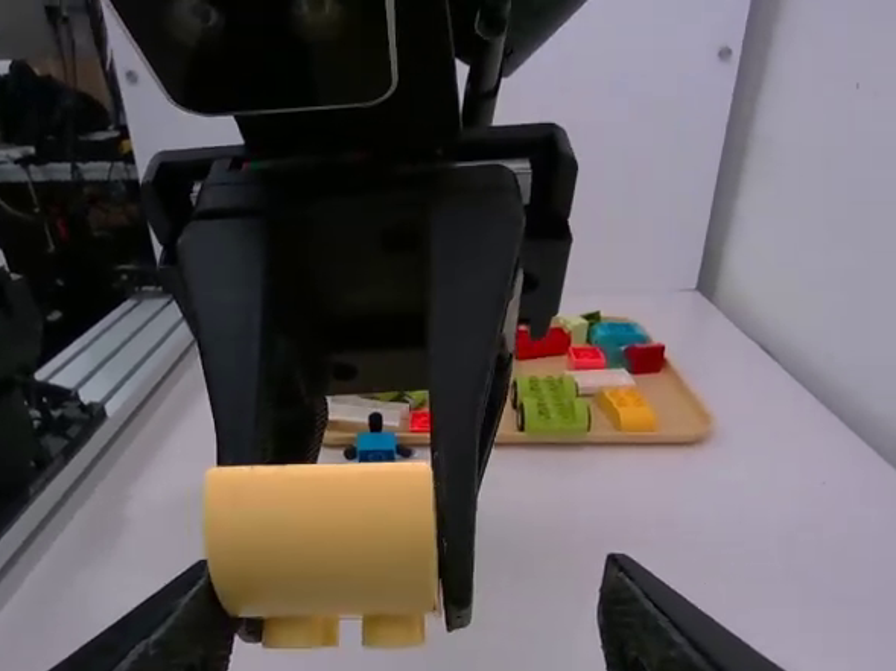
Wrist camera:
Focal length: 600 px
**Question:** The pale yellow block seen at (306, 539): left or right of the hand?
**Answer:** Left

